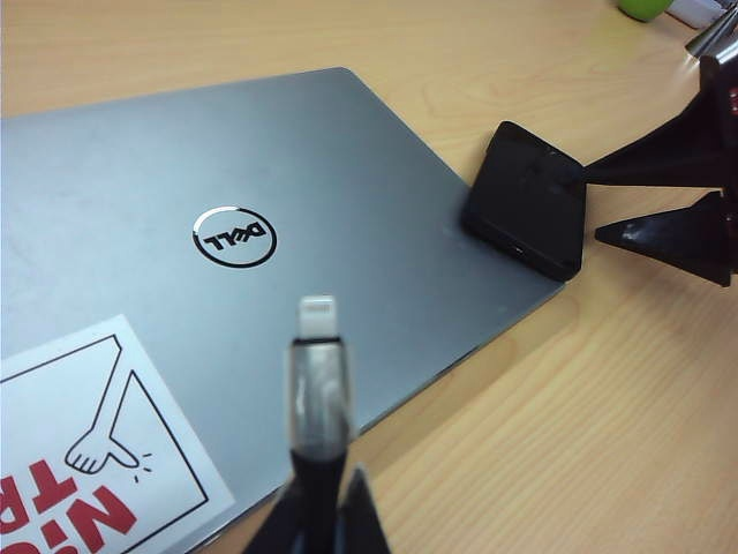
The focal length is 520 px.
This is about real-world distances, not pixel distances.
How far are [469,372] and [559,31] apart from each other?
1.727 ft

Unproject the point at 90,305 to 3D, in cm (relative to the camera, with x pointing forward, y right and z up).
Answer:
(21.6, -11.8, -1.1)

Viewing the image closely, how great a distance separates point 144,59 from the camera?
361mm

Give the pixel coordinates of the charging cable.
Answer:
(317,391)

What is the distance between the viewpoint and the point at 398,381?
9.47 inches

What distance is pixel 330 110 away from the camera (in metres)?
0.353

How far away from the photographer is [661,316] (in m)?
0.356

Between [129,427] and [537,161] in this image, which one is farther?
[537,161]

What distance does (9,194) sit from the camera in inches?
9.31

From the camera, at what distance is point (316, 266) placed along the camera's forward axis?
0.266 metres

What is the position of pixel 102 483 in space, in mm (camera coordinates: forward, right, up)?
(178, -94, -69)

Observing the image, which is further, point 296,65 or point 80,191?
point 296,65

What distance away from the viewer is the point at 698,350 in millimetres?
346

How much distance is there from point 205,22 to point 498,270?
0.303m

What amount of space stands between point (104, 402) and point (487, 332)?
0.586ft

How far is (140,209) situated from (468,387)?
18.6cm

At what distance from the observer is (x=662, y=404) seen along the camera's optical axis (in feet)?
1.007

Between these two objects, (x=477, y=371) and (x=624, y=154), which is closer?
(x=477, y=371)
